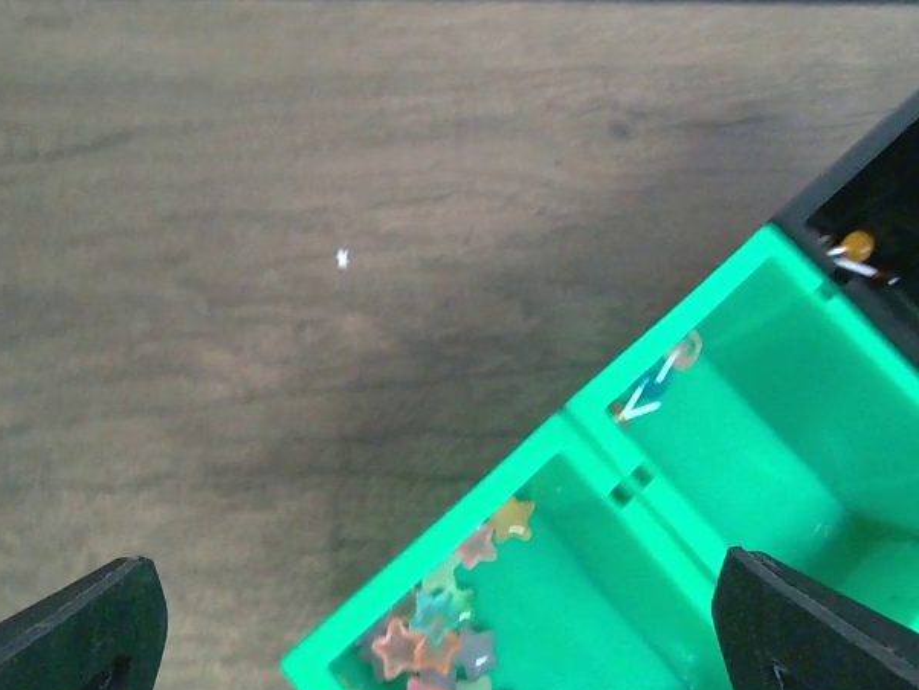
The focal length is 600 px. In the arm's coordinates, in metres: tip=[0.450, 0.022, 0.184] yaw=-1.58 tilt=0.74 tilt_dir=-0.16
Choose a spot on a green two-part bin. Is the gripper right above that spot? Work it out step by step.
Green two-part bin: pixel (754, 423)
Spot straight below the gripper: (401, 573)
Gap right in the picture ≈ 0.180 m
Gap up in the picture ≈ 0.066 m
Picture right, in the arm's axes = (cos(yaw), sin(yaw)) = (cos(-1.58), sin(-1.58)) = (-0.009, -1.000)
Picture up, in the arm's axes = (-sin(yaw), cos(yaw)) = (1.000, -0.009)
Move = gap right × picture right + gap up × picture up = 0.180 × (-0.009, -1.000) + 0.066 × (1.000, -0.009) = (0.064, -0.181) m
New position = tip + move = (0.450, 0.022) + (0.064, -0.181) = (0.514, -0.159) m
Length of the move = √(0.064² + (-0.181)²) = 0.192 m
Lined up (within 0.02 m)? 0.192 ≥ 0.02, so no
